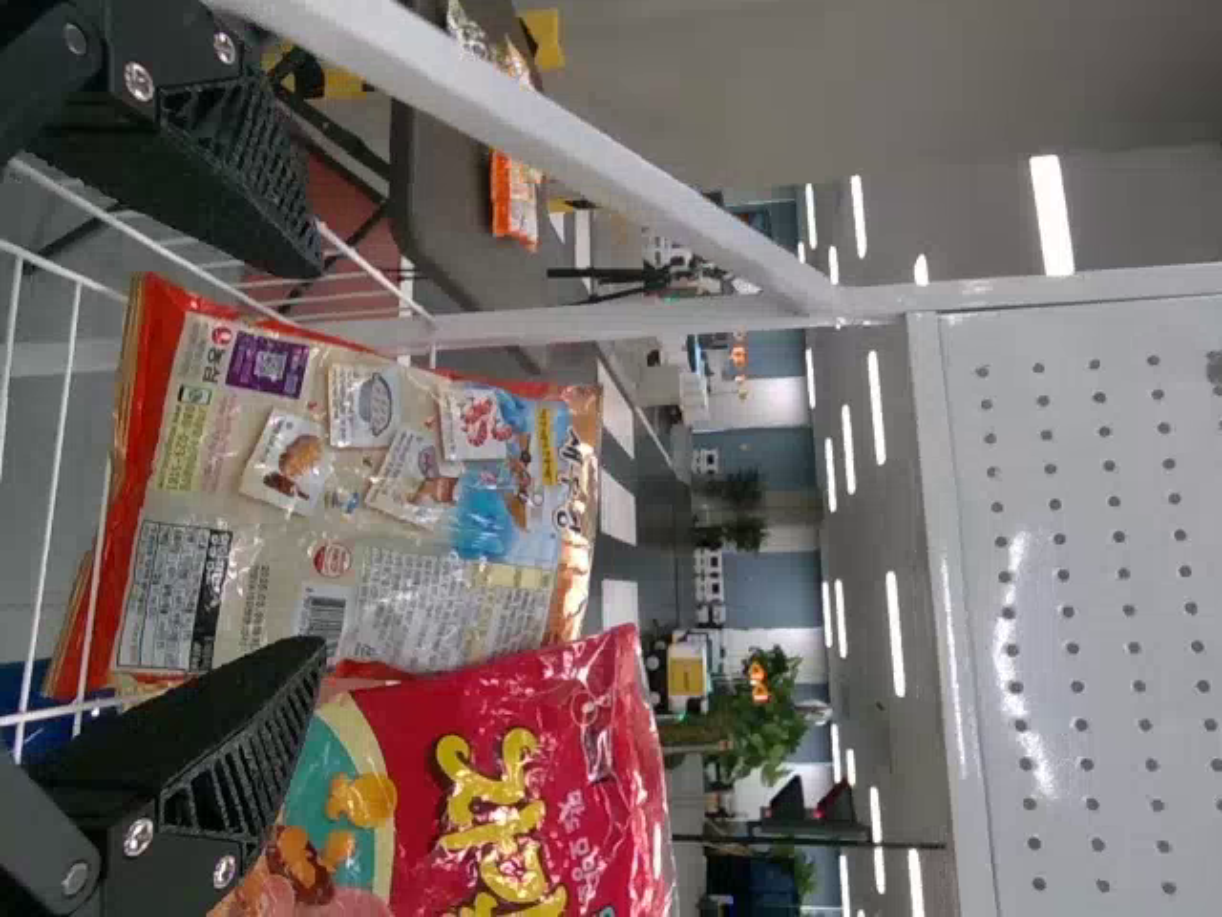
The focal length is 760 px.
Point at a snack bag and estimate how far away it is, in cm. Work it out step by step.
Location: (291, 497)
Edge pixels: (113, 481), (593, 532)
Apparent size = sqrt((593 - 113)**2 + (532 - 481)**2) = 483 px
Physical size ~ 20.4 cm
Depth = focal length * physical size / apparent size = 760 * 20.4 / 483 = 32.1 cm
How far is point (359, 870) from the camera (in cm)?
30.2
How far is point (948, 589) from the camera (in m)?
0.350
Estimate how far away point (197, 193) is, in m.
0.127
